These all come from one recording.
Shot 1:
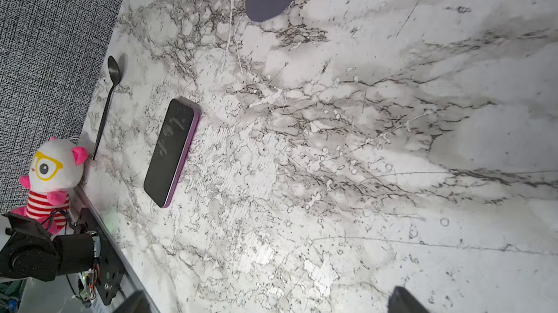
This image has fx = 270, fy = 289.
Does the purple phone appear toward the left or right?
left
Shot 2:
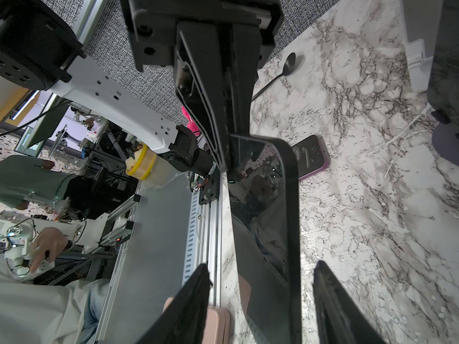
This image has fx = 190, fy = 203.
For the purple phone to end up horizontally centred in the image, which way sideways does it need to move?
left
